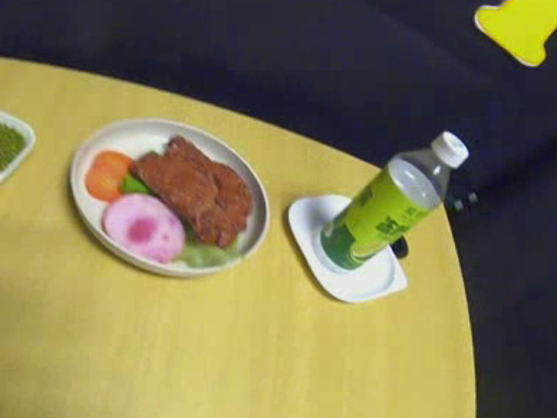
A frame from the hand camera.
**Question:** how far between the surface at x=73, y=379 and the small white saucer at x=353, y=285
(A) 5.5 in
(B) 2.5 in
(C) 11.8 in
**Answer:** C

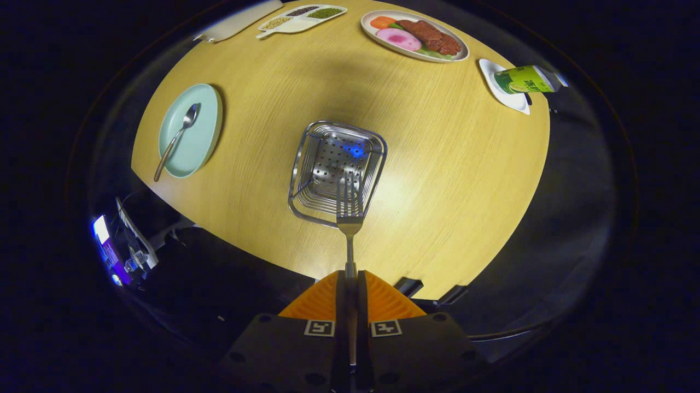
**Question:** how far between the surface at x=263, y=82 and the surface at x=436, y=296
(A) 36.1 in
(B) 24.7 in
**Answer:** B

